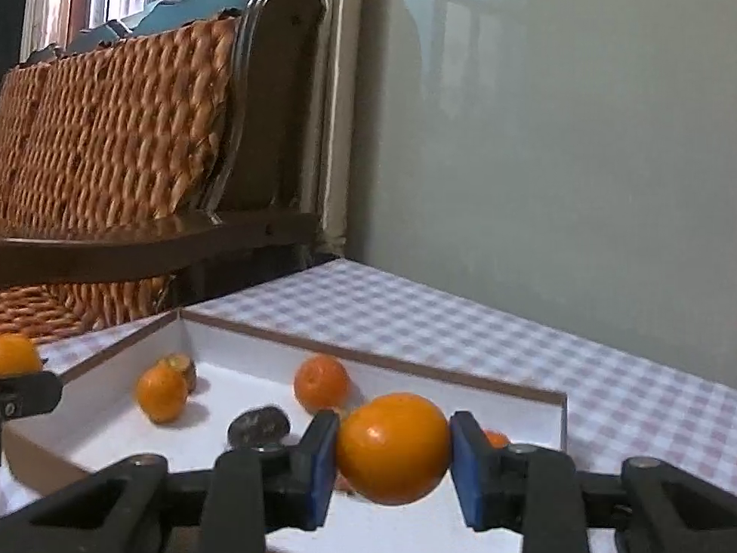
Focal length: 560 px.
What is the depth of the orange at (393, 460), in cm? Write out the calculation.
True size ~ 2.6 cm
Endpoints: (393, 393), (393, 505)
Apparent size = 505 - 393 = 112 px
Depth = focal length * true size / apparent size = 560 * 2.6 / 112 = 13.0 cm
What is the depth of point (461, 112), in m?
0.691
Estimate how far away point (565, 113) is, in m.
0.603
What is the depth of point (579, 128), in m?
0.597
